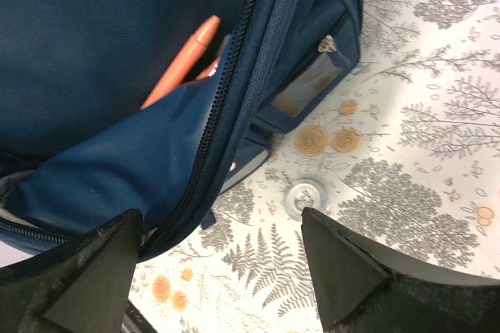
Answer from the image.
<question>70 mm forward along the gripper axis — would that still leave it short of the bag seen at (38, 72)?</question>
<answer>Yes</answer>
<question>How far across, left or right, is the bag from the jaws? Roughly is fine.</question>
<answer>Left: 111 mm</answer>
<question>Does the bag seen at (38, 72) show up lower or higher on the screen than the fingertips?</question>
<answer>Higher</answer>
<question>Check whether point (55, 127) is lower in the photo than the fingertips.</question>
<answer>No</answer>
